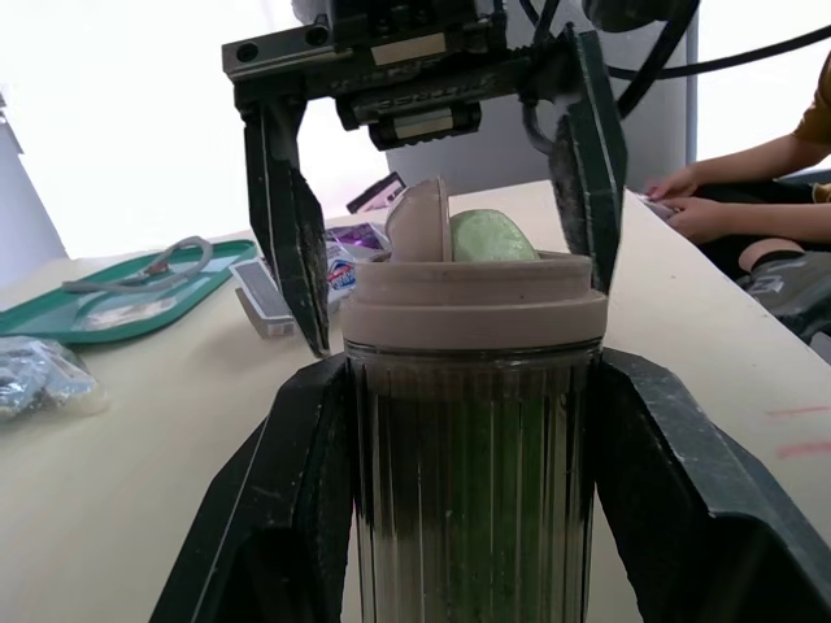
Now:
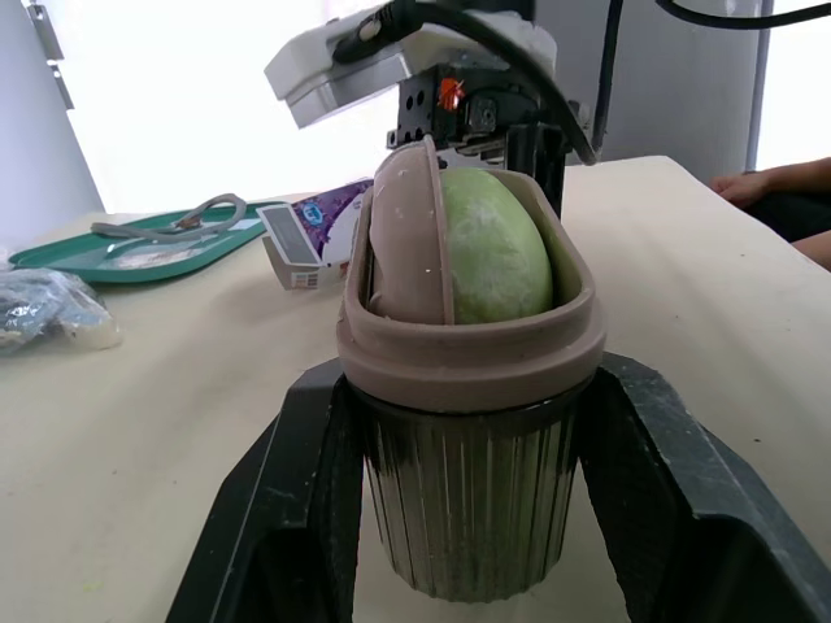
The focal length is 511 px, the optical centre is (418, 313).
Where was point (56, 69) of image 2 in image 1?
[2, 115]
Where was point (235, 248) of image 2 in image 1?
[208, 294]
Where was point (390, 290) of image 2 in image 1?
moved
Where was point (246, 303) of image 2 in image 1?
[225, 355]
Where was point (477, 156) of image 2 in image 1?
hidden
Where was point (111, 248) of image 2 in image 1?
[81, 303]
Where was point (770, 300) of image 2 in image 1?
[696, 324]
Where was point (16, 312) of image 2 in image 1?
[6, 389]
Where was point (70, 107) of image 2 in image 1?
[20, 151]
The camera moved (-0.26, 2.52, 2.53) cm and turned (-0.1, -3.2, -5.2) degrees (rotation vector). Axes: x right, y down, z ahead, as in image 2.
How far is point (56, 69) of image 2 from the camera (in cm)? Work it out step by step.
Match in image 1: (2, 115)
Lens distortion: too large to triangulate
Depth by eye ≈ 89.6 cm
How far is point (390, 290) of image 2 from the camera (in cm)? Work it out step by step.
Match in image 1: it moved, so can't triangulate
Depth by eye ≈ 7.5 cm
